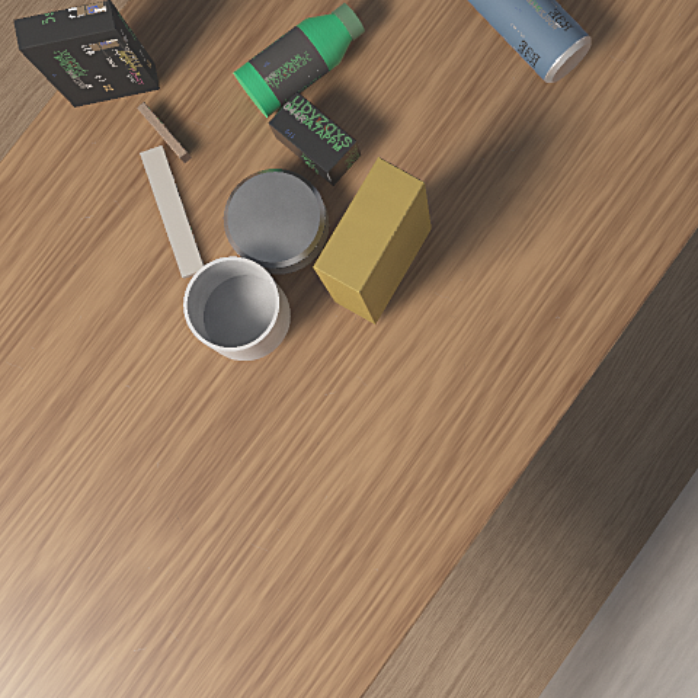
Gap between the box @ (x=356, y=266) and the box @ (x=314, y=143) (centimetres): 5
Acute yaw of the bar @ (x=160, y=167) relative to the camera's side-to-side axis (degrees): 71
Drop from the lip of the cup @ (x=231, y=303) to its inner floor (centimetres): 6
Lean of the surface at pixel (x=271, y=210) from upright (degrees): 90
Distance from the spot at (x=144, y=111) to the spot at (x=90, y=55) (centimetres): 8
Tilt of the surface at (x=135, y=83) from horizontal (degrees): 90
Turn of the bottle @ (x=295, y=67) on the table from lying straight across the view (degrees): 37
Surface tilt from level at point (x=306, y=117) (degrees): 0
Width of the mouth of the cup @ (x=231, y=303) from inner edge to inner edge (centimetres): 7
